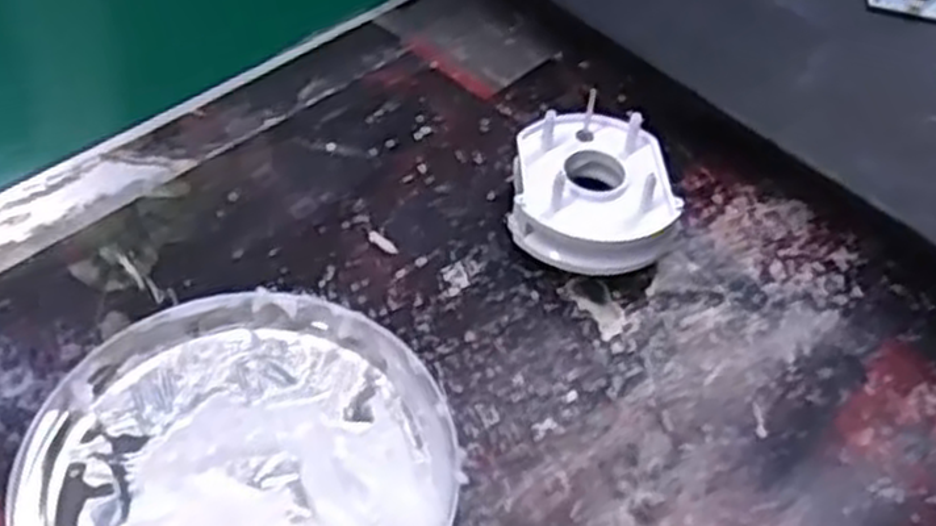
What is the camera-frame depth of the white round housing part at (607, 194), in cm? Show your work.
Edges: (594, 90), (594, 275)
Actual size across the view ≈ 7.3 cm
Size in the image = 275 - 90 = 185 px
Focal length ≈ 1020 px
Distance = focal length · actual size / size in the image = 1020 · 7.3 / 185 = 40.2 cm
